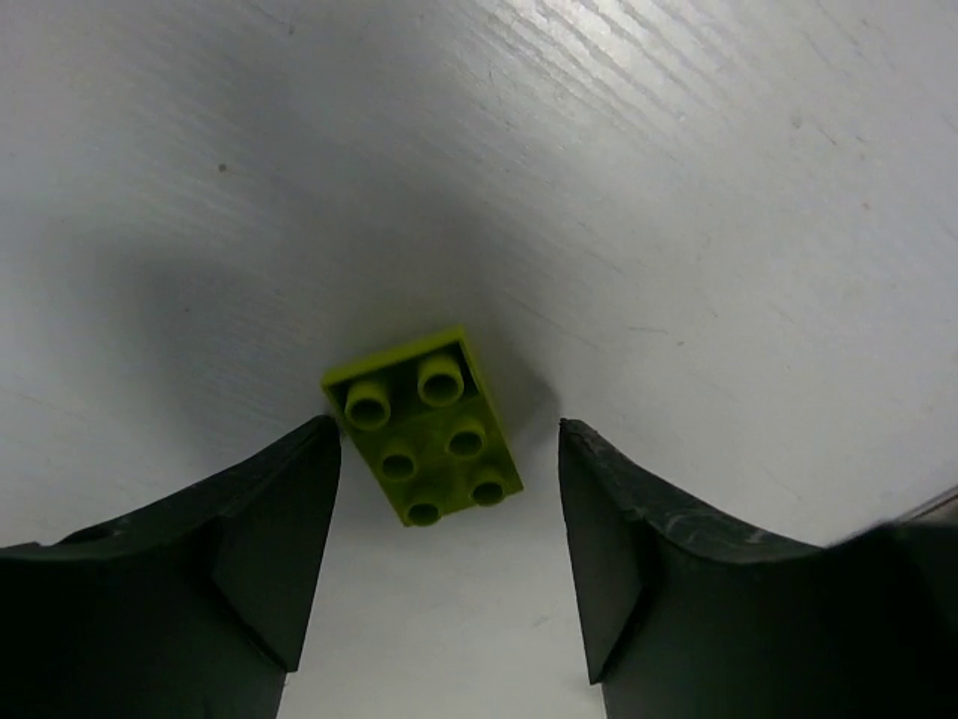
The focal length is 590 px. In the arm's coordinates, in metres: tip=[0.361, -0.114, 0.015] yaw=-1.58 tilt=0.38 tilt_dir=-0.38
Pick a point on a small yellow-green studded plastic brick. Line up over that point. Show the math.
Small yellow-green studded plastic brick: pixel (413, 403)
Where the gripper would land: (446, 431)
Gap right in the picture ≈ -0.008 m
Gap up in the picture ≈ 0.019 m
Picture right, in the arm's axes = (cos(yaw), sin(yaw)) = (cos(-1.58), sin(-1.58)) = (-0.009, -1.000)
Picture up, in the arm's axes = (-sin(yaw), cos(yaw)) = (1.000, -0.009)
Move = gap right × picture right + gap up × picture up = -0.008 × (-0.009, -1.000) + 0.019 × (1.000, -0.009) = (0.019, 0.008) m
New position = tip + move = (0.361, -0.114) + (0.019, 0.008) = (0.380, -0.106) m
Length of the move = √(0.019² + 0.008²) = 0.021 m
Lined up already (within 0.02 m)? 0.021 ≥ 0.02, so no
